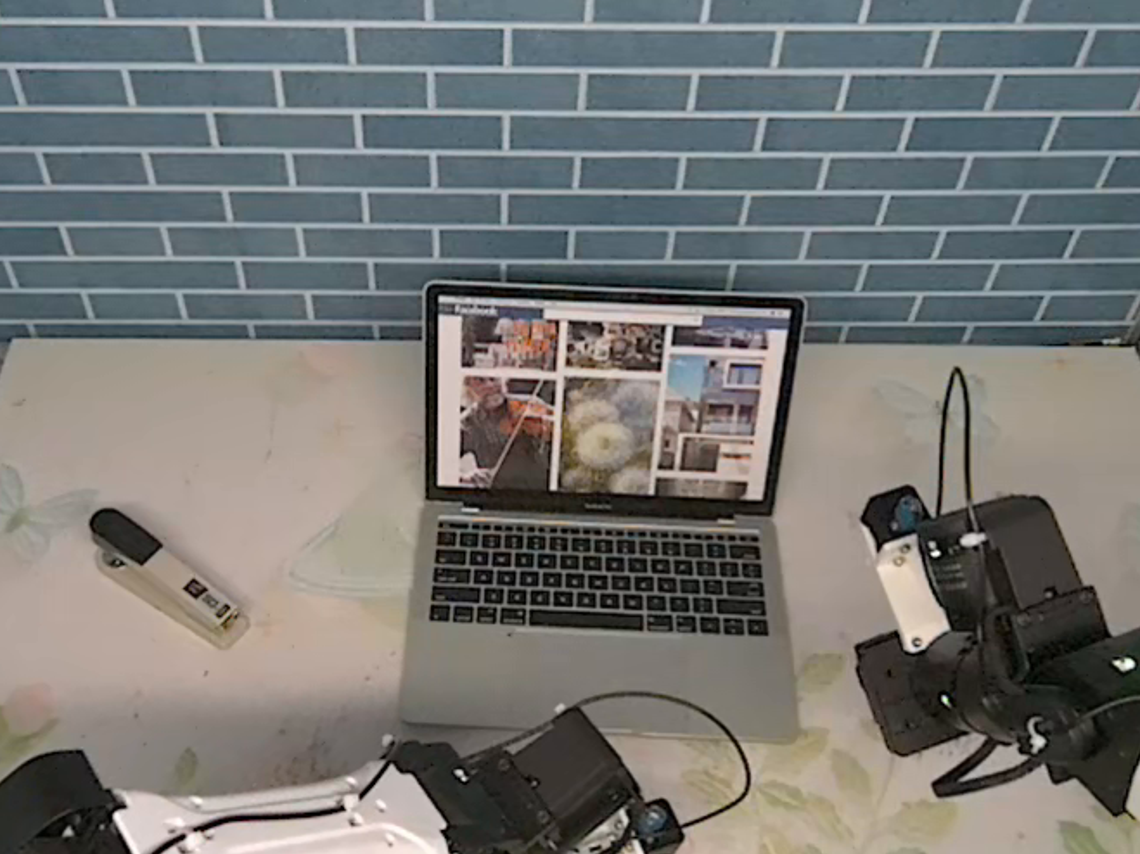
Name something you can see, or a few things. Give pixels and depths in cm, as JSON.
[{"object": "silver open laptop", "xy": [663, 414], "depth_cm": 104.7}, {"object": "grey black handheld remote", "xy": [127, 550], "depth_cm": 102.3}]
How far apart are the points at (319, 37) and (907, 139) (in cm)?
50.2
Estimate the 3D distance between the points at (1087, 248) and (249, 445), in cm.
79.6
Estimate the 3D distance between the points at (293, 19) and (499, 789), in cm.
62.2
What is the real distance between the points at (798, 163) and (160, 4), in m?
0.543
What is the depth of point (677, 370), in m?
1.026
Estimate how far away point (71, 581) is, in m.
1.066
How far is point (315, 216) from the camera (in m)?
1.145
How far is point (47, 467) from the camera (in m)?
1.139
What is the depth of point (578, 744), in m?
0.704
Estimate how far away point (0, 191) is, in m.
1.128
